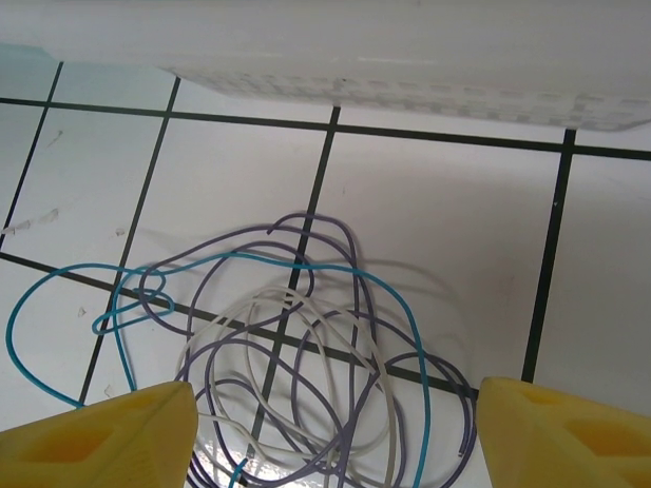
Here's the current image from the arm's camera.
- Please compute the straight-line distance between the spot at (193, 46) and the spot at (15, 58). Give it in centimeters.
- I get 28 cm.
- closer one? the spot at (15, 58) / the spot at (158, 238)
- Looks like the spot at (158, 238).
- I need the depth offset of the spot at (237, 289) relative to the spot at (516, 393), please. Give it in centimeters.
- By about 12 cm.
- depth of the spot at (193, 46)
Give it in centimeters.
- Estimated at 9 cm.
- Looking at this photo, what's the depth of the spot at (132, 70) (centimeters)?
- Maybe 25 cm.
- Tell me how far into the scene the spot at (350, 213) sits, measured from the camera. Give it in centimeters.
- Estimated at 19 cm.
